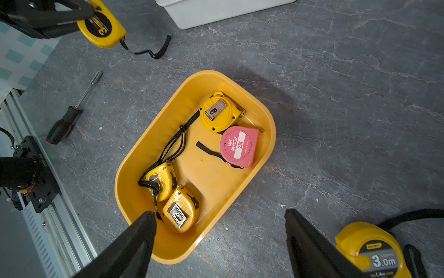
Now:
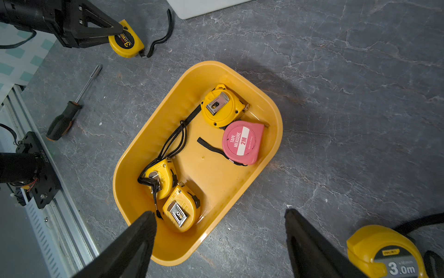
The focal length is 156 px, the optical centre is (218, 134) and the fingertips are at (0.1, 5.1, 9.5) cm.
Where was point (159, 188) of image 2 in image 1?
[160, 191]
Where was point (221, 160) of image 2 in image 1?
[219, 163]
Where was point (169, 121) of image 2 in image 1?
[169, 126]
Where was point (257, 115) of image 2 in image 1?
[252, 121]
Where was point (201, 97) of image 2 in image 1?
[199, 103]
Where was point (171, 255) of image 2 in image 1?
[170, 254]
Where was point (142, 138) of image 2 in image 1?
[143, 143]
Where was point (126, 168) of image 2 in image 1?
[127, 171]
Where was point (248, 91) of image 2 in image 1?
[243, 99]
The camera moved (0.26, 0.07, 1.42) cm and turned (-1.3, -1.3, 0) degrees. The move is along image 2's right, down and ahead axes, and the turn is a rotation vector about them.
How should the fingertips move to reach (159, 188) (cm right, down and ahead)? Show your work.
Same point in image 1: (160, 191)
Lens distortion: small
With the camera's turn undone = (160, 191) rotated by (1.3, 1.3, 0) degrees = (164, 187)
Shift in x = 164 - 159 = 5 px, too small to triangulate
Depth: about 25.2 cm
Right of the camera: about -9.5 cm
Down from the camera: about 8.2 cm
Offset = (right, down, depth) - fingertips = (-9.5, 8.2, 25.2) - (0.1, 5.1, 9.5) = (-9.6, 3.1, 15.7) cm
Would closing now pinch that exact spot? no
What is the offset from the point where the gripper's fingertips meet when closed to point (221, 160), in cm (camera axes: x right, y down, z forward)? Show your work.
Same point in image 1: (219, 163)
Lens distortion: small
With the camera's turn undone = (219, 163) rotated by (1.3, 1.3, 0) degrees = (223, 159)
Shift in x = 223 - 221 = 2 px, too small to triangulate
Depth: about 25.6 cm
Right of the camera: about 0.4 cm
Down from the camera: about 3.9 cm
Offset = (right, down, depth) - fingertips = (0.4, 3.9, 25.6) - (0.1, 5.1, 9.5) = (0.3, -1.2, 16.1) cm
Would closing now pinch that exact spot? no
